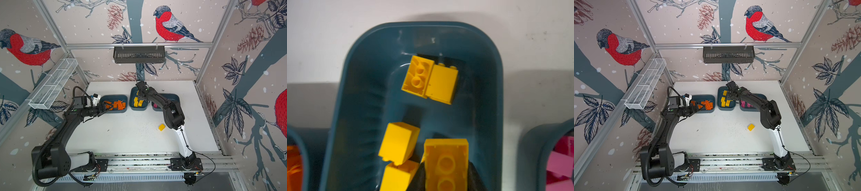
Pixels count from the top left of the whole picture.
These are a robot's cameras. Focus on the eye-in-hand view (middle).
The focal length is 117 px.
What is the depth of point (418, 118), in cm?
17.3
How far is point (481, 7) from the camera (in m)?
0.188
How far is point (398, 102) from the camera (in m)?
0.178
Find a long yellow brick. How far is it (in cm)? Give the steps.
Location: (446, 170)
Opposite edges: (425, 172), (467, 172)
Span in pixels = 467 − 425 = 42 px
Physical span ≈ 3.0 cm
Distance from the camera = focal length × physical span ÷ span in pixels = 117 × 3.0 ÷ 42 = 8.4 cm
